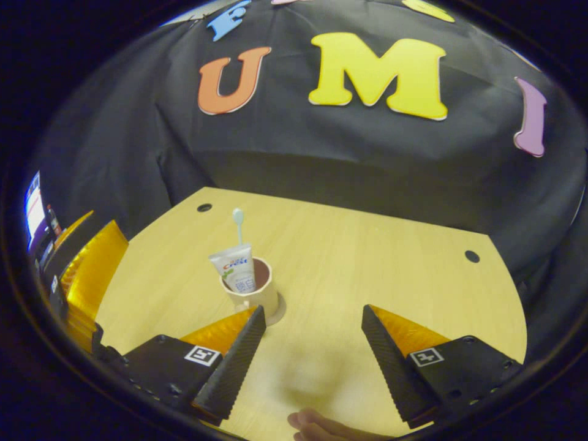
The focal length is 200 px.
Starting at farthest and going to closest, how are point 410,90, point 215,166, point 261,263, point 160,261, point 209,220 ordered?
point 215,166
point 209,220
point 160,261
point 410,90
point 261,263

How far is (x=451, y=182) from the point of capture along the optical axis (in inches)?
16.35

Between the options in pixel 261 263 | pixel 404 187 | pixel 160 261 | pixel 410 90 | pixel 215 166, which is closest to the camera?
pixel 261 263

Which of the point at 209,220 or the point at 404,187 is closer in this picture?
the point at 404,187

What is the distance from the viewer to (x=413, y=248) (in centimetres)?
45.0

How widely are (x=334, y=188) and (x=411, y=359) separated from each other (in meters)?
0.572

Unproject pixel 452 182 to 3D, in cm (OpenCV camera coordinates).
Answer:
(44.1, -12.9, 41.4)

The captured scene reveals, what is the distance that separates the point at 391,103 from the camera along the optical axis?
0.371m

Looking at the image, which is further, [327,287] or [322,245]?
[322,245]

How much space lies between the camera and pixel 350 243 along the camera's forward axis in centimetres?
48.9

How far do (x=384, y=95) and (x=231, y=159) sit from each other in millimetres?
532

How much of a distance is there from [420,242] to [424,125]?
1.204 feet

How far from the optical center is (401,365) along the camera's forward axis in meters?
0.057

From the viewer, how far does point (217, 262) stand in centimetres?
19.7

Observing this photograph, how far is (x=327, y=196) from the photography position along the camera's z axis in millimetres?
616

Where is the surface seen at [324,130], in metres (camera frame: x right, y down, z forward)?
(0.076, -0.279, 0.484)

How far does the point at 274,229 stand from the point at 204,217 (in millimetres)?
254

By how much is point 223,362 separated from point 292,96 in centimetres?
60.7

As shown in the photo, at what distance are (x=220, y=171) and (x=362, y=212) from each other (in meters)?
0.540

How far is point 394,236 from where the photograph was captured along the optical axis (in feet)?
1.636

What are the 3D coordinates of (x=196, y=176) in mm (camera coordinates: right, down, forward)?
(-416, -209, 749)

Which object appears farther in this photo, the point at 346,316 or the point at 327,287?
the point at 327,287

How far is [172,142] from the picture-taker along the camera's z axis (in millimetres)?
681
